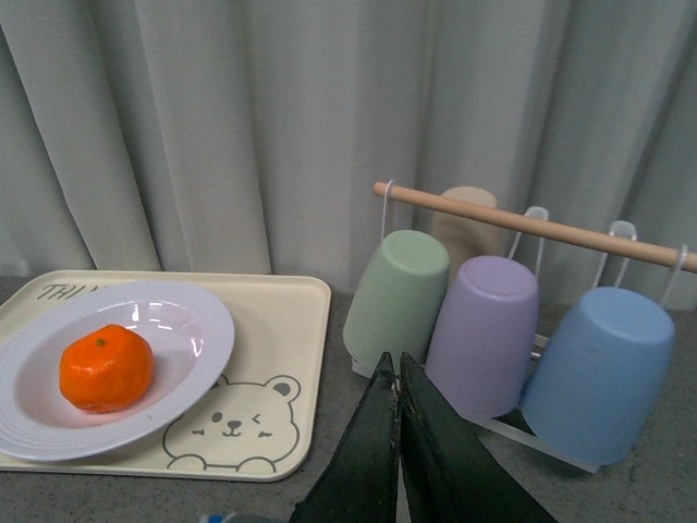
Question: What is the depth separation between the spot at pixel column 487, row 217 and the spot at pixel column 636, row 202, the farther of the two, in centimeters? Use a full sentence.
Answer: The front-to-back separation from the spot at pixel column 487, row 217 back to the spot at pixel column 636, row 202 is 15.2 cm.

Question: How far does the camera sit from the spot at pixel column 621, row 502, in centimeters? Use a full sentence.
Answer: Measured from the camera, the spot at pixel column 621, row 502 is 32.4 cm away.

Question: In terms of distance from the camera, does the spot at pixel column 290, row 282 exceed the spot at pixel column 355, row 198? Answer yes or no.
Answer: Yes

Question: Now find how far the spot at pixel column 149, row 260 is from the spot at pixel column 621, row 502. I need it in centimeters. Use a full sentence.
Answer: A straight line from the spot at pixel column 621, row 502 to the spot at pixel column 149, row 260 would be 55.1 cm long.

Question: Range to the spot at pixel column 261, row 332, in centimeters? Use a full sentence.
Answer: The z-distance from the camera to the spot at pixel column 261, row 332 is 48.3 cm.

